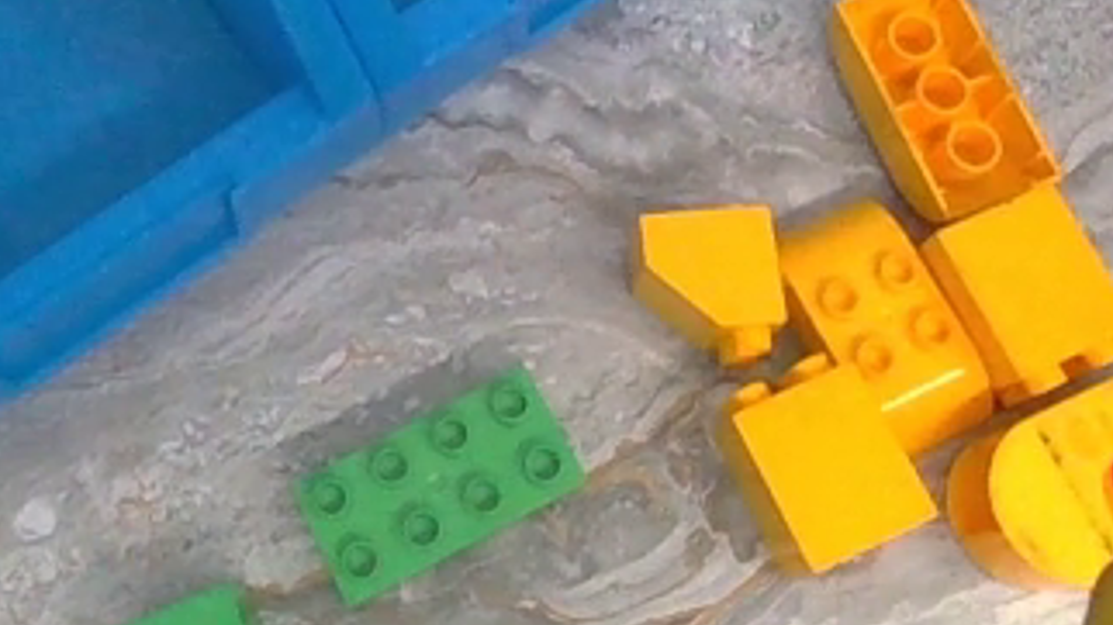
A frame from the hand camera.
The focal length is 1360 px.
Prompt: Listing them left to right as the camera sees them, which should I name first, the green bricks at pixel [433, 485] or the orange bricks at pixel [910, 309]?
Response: The green bricks

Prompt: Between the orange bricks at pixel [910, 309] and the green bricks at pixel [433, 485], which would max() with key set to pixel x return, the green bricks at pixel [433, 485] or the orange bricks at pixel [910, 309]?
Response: The orange bricks

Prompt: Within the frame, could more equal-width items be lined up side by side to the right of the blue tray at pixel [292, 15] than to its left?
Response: Yes

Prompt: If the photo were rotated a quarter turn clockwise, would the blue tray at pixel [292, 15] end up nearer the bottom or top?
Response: Top

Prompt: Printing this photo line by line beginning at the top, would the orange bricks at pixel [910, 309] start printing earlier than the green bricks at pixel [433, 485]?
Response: Yes

